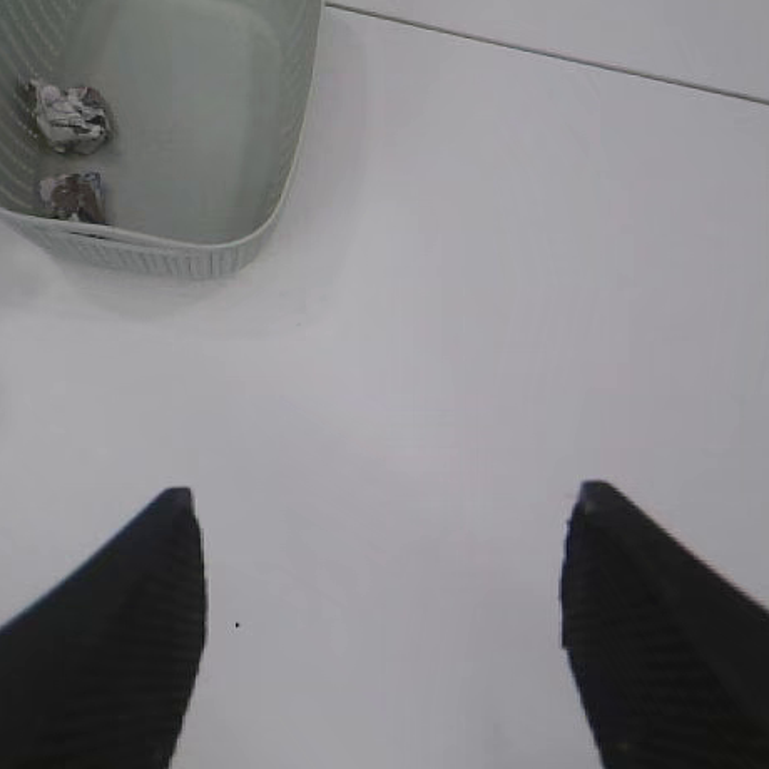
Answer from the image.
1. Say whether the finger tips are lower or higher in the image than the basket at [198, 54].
lower
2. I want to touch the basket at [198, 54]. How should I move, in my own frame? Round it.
10 cm left / 2 cm up / 43 cm forward
